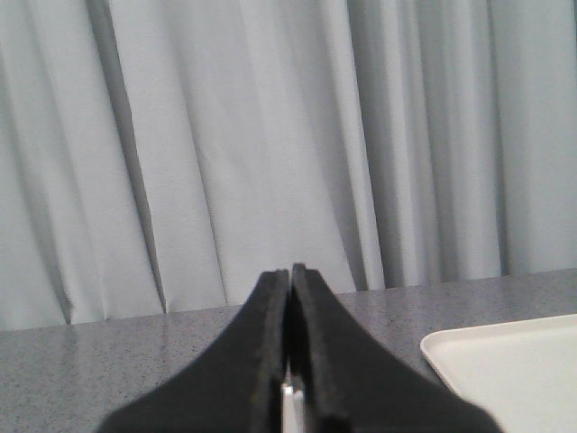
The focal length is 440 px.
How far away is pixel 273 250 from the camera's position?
64.8 cm

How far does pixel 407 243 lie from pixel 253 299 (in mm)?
591

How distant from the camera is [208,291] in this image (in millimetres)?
645

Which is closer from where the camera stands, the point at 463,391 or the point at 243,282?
the point at 463,391

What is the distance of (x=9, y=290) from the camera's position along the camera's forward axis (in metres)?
0.643

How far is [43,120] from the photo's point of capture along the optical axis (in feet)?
2.079

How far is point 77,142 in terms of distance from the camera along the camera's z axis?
24.34 inches

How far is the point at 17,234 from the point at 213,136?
310 millimetres

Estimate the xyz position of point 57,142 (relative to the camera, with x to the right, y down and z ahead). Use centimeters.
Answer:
(-33.2, -7.8, 63.8)

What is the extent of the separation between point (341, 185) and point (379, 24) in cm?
23.9

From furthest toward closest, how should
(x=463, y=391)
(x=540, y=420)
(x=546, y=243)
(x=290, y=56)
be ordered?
(x=546, y=243) > (x=290, y=56) > (x=463, y=391) > (x=540, y=420)

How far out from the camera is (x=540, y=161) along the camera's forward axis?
0.654 m

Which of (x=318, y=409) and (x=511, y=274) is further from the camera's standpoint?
(x=511, y=274)

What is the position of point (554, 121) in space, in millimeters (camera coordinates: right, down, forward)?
(381, -108, 642)

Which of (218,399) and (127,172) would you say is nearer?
(218,399)

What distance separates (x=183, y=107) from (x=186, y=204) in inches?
5.37

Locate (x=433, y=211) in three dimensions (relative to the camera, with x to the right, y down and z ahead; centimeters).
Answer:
(22.1, 2.3, 68.1)

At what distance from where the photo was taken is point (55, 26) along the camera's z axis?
60.1 cm

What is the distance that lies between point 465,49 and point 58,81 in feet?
1.855

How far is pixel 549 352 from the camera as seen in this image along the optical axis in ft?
1.295

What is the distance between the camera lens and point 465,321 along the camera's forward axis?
49.3 cm

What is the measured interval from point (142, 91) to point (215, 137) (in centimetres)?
11.6

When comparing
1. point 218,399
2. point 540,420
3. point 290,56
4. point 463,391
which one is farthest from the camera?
point 290,56
